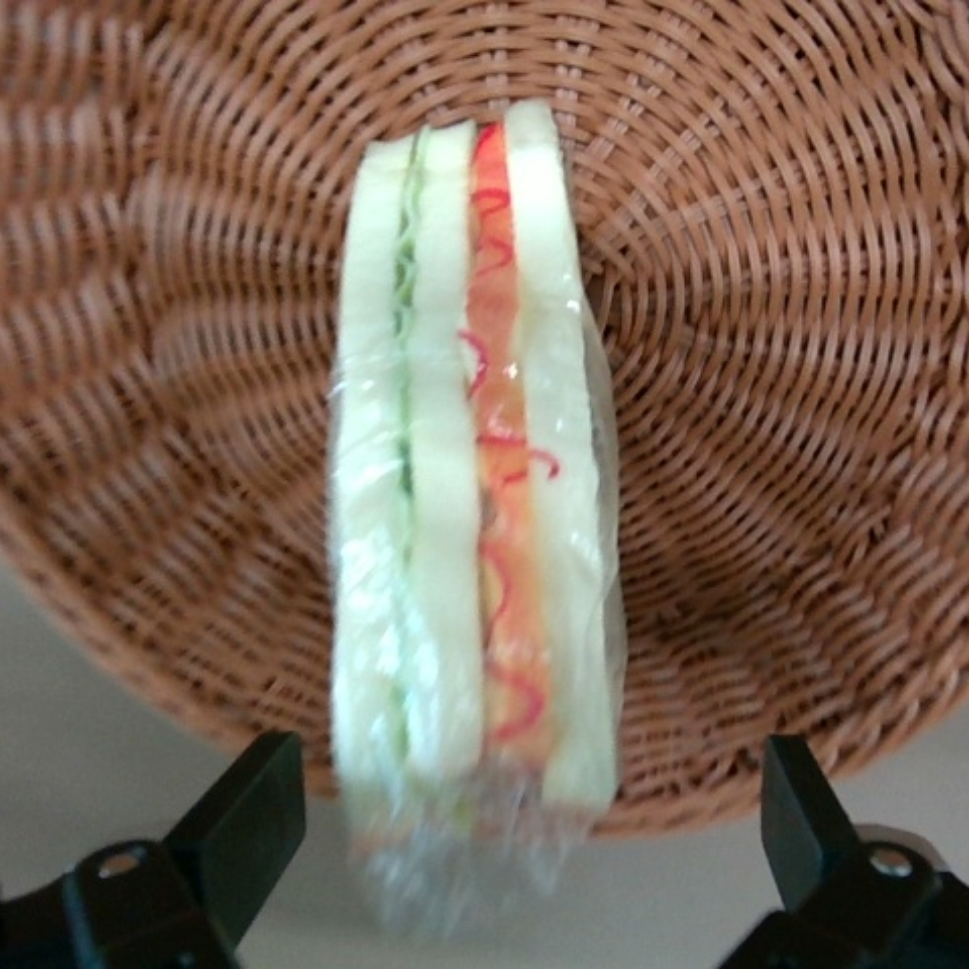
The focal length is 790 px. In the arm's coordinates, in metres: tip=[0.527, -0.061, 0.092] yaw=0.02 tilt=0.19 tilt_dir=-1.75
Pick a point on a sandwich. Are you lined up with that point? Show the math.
Sandwich: at (475, 505)
Going straight down, the gripper lands at: (538, 745)
Offset right in the picture: about -0.009 m
Offset up in the picture: about 0.056 m
Picture right, in the arm's axes = (cos(yaw), sin(yaw)) = (cos(0.02), sin(0.02)) = (1.000, 0.020)
Picture up, in the arm's axes = (-sin(yaw), cos(yaw)) = (-0.020, 1.000)
Move = offset right * picture right + offset up * picture up = -0.009 * (1.000, 0.020) + 0.056 * (-0.020, 1.000) = (-0.010, 0.056) m
New position = tip + move = (0.527, -0.061) + (-0.010, 0.056) = (0.517, -0.005) m
Length of the move = sqrt((-0.010)^2 + 0.056^2) = 0.057 m
Lined up (within 0.02 m)? 0.057 >= 0.02, so no
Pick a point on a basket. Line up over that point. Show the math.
Basket: at (854, 404)
Going straight down, the gripper lands at: (538, 745)
Offset right in the picture: about 0.080 m
Offset up in the picture: about 0.054 m
Picture right, in the arm's axes = (cos(yaw), sin(yaw)) = (cos(0.02), sin(0.02)) = (1.000, 0.020)
Picture up, in the arm's axes = (-sin(yaw), cos(yaw)) = (-0.020, 1.000)
Move = offset right * picture right + offset up * picture up = 0.080 * (1.000, 0.020) + 0.054 * (-0.020, 1.000) = (0.079, 0.056) m
New position = tip + move = (0.527, -0.061) + (0.079, 0.056) = (0.606, -0.005) m
Length of the move = sqrt(0.079^2 + 0.056^2) = 0.097 m
Lined up before the move (within 0.02 m)? 0.097 >= 0.02, so no
